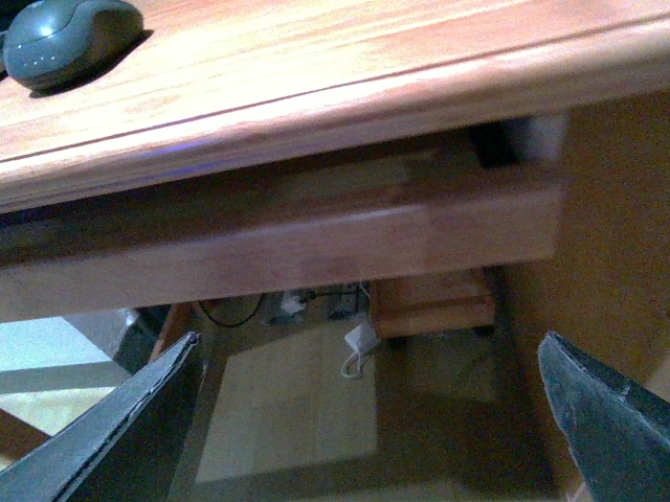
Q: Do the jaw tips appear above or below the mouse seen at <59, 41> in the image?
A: The jaw tips appear below the mouse seen at <59, 41> in the image.
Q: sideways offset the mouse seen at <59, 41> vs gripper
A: My estimate is 17.9 cm to the left.
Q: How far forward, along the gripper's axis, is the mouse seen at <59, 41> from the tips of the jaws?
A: 21.0 cm forward.
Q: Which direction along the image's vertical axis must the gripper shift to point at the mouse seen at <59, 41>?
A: Up, in the camera frame.
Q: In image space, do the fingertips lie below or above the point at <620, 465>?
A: The fingertips appear above the point at <620, 465> in the picture.
